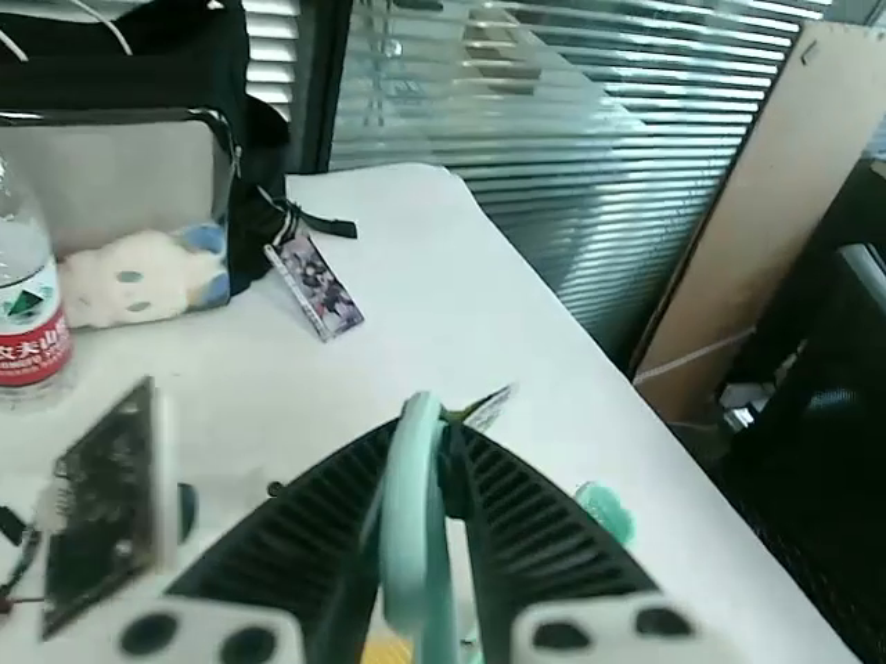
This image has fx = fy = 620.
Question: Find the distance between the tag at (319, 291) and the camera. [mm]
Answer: 559 mm or so.

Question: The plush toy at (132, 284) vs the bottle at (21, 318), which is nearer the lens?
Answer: Going with the bottle.

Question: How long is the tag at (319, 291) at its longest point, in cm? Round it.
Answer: Roughly 10 cm.

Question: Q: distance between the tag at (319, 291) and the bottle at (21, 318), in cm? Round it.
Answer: roughly 23 cm

